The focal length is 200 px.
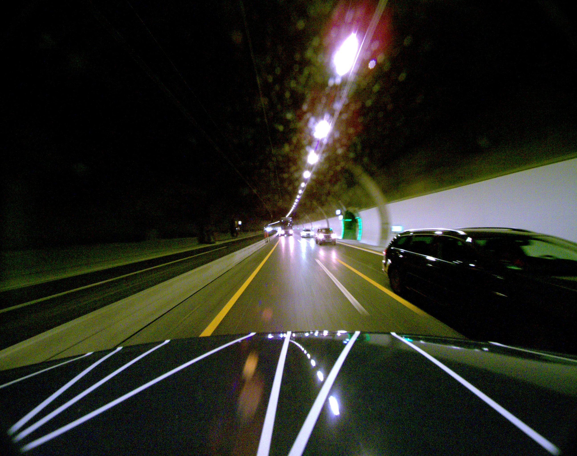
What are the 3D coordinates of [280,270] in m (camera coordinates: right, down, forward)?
(-0.36, 1.60, 8.03)

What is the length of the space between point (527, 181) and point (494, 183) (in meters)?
0.89

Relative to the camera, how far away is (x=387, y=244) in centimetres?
525

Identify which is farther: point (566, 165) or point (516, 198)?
point (516, 198)

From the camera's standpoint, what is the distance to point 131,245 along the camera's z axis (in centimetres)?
1252

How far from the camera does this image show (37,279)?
282 inches

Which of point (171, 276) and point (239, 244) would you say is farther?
point (239, 244)

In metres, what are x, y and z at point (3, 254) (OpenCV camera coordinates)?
(-9.81, 0.82, 6.95)

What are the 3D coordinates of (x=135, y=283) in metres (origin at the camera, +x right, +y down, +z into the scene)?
(-5.09, 1.76, 6.68)

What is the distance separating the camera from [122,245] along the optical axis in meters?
11.9

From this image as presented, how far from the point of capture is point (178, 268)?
30.6 feet

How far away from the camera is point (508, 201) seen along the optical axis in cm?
627

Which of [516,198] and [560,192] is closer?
[560,192]

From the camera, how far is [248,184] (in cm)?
2523

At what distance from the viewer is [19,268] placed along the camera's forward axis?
7241 millimetres

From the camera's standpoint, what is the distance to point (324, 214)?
34.8 m

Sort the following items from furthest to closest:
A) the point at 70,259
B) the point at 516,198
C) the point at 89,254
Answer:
1. the point at 89,254
2. the point at 70,259
3. the point at 516,198

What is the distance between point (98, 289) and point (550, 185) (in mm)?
12874

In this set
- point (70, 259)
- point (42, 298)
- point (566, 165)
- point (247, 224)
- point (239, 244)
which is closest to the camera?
point (566, 165)

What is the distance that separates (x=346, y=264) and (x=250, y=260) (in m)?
5.04

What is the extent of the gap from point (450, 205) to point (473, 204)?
111cm

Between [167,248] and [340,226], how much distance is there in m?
20.1

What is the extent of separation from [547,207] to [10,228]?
1688 centimetres
